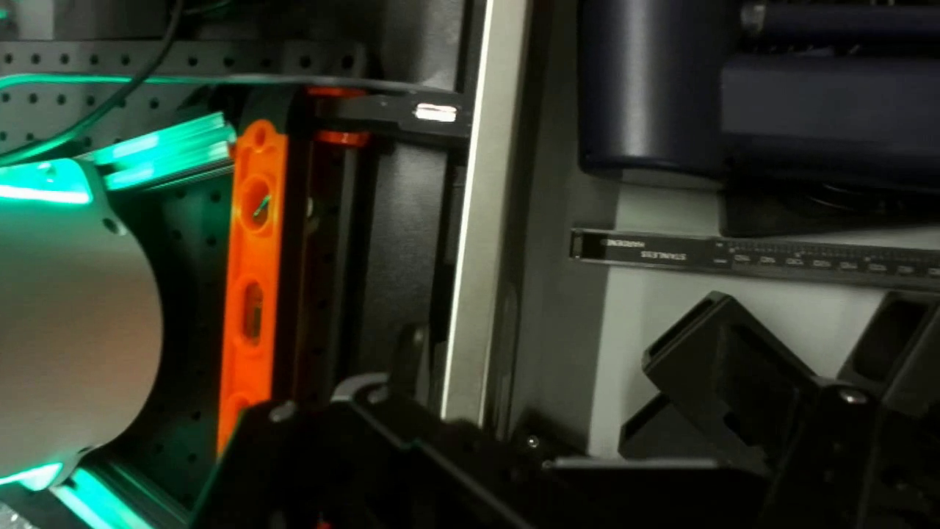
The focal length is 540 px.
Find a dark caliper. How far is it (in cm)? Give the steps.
Position in the image: (756, 258)
Edge pixels: (754, 277), (757, 239)
Size in the image = √((757 - 754)² + (277 - 239)²) = 38 px
True size ≈ 1.7 cm
Depth = focal length · true size / size in the image = 540 · 1.7 / 38 = 24.2 cm
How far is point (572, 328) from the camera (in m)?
0.263
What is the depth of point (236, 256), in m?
0.274
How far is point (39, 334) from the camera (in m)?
0.238
